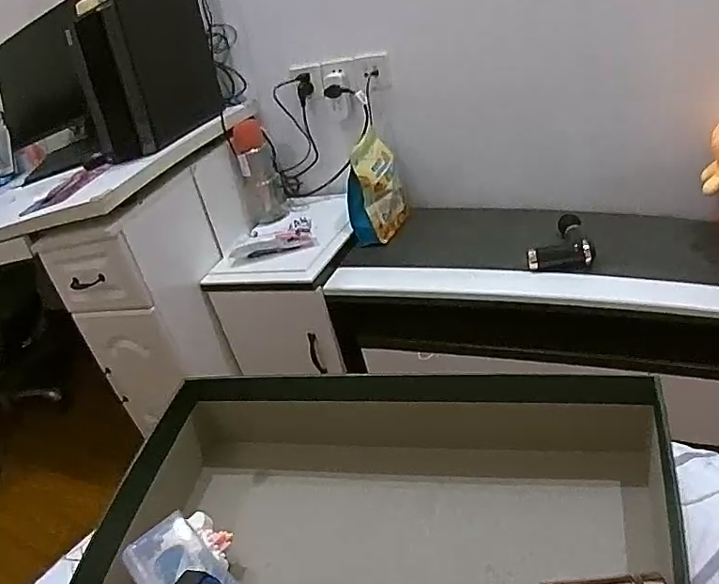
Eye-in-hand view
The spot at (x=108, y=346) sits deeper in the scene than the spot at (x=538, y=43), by 0.18 metres.
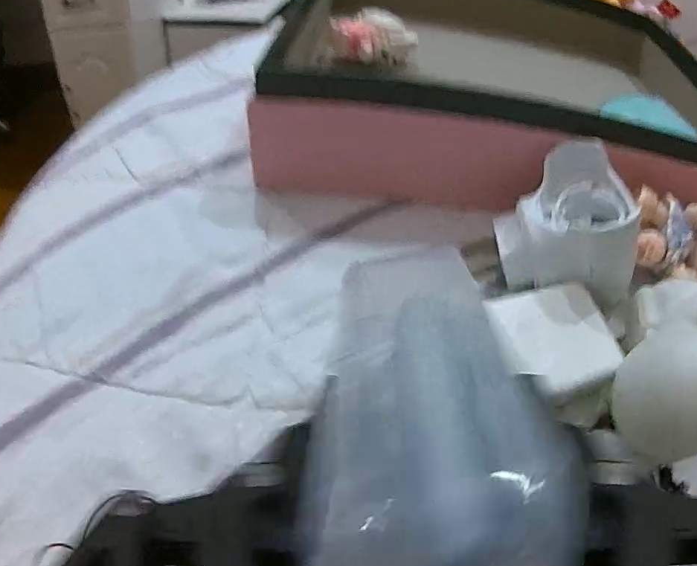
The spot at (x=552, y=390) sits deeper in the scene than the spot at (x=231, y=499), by 0.05 metres.
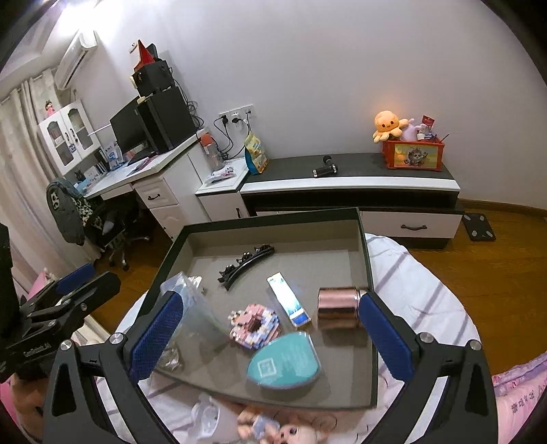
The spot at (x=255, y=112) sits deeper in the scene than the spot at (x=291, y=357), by 0.97 metres.
